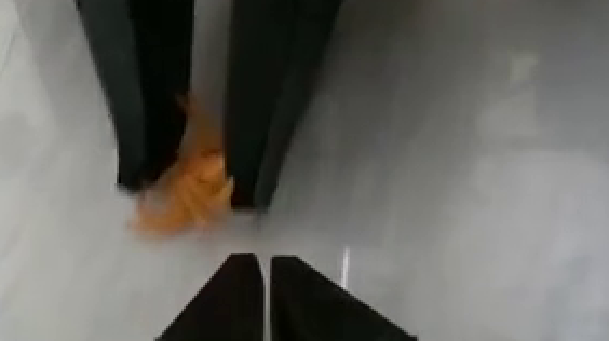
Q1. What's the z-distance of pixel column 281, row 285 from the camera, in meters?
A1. 0.094 m

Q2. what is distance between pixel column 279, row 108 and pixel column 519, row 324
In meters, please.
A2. 0.048 m

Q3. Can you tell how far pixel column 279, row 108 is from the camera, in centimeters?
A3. 11.2 cm

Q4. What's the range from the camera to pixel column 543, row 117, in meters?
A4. 0.121 m

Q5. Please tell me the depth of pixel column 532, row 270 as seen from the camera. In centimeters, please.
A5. 11.0 cm

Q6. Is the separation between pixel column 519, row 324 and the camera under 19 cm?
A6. Yes

